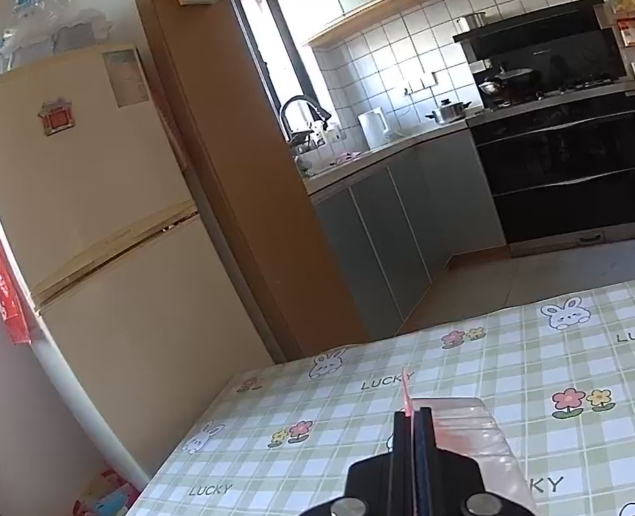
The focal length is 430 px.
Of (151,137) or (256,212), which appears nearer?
(151,137)

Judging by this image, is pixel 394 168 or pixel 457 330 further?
pixel 394 168

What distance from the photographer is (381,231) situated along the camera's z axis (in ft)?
5.86

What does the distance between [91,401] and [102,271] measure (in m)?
0.27

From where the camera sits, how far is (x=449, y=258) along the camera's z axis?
7.599ft

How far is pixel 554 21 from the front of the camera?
1874mm

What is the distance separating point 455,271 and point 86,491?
206.2 centimetres

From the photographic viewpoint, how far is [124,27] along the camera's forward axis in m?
0.98

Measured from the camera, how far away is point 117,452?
2.855ft

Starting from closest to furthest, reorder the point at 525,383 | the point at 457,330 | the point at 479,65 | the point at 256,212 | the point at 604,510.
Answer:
the point at 604,510, the point at 525,383, the point at 457,330, the point at 256,212, the point at 479,65

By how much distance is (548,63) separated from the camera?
1.98m

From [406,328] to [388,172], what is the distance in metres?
0.72

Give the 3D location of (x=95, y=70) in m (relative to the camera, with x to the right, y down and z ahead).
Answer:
(-0.554, -0.460, 0.853)

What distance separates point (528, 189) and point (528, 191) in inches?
0.56

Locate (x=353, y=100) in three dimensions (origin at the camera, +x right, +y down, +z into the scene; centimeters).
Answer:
(21.4, -113.1, 290.5)

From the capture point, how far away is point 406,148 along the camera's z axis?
6.947 feet

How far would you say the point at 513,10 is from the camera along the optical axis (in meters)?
2.08

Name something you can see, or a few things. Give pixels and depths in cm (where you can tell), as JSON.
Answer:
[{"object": "fridge", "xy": [82, 222], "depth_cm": 80.8}, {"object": "tray", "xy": [462, 450]}, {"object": "stove", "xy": [566, 153], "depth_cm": 178.4}]
